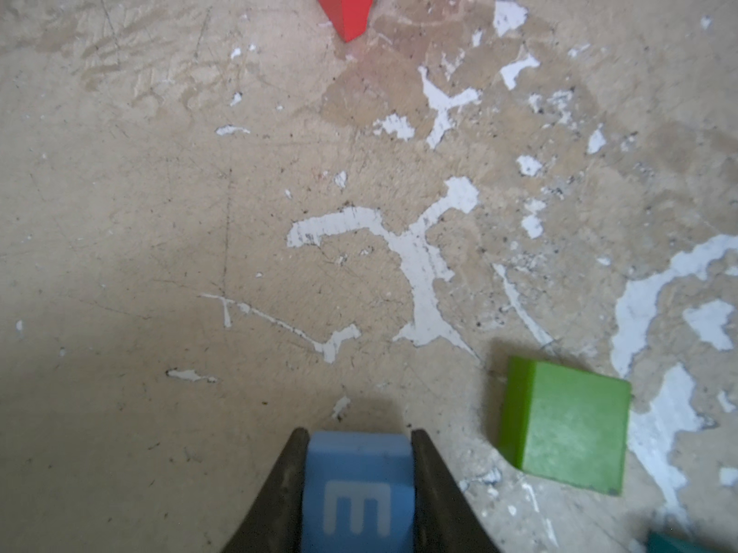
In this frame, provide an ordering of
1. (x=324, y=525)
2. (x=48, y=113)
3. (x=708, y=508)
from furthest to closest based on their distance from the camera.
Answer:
(x=48, y=113) → (x=708, y=508) → (x=324, y=525)

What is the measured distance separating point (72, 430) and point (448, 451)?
13.2cm

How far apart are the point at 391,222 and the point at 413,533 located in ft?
0.284

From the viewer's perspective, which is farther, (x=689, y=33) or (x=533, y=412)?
(x=689, y=33)

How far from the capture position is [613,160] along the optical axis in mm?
118

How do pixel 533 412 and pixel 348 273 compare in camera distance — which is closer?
pixel 533 412

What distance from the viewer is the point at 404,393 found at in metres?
0.107

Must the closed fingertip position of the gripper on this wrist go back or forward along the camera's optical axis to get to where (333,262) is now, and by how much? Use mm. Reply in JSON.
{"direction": "forward", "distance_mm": 19}

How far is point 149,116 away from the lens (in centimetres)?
12.3

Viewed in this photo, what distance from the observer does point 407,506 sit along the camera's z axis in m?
0.078

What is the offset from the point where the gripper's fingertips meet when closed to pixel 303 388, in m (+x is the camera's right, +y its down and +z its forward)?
(-0.019, -0.013, 0.013)

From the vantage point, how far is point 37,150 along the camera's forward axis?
0.122 meters

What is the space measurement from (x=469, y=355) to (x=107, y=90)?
0.175 metres

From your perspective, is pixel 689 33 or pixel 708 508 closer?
pixel 708 508

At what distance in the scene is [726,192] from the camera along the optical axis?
4.54 inches

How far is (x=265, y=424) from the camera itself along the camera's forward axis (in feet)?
0.349

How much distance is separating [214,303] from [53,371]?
0.207ft

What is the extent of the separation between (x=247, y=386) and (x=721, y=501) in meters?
0.157

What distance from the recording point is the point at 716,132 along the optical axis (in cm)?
11.9

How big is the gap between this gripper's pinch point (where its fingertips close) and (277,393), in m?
0.033

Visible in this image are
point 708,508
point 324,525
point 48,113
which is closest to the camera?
point 324,525

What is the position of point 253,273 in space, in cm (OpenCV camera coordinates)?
(-4.3, -0.1, 11.4)

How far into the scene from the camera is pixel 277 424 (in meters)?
0.106

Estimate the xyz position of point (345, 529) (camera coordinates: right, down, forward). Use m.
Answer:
(-0.006, 0.057, 0.076)

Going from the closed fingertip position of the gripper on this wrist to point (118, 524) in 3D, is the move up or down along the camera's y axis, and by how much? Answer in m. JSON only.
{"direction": "down", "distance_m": 0.029}

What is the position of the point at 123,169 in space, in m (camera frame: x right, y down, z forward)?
(-0.098, -0.040, 0.120)
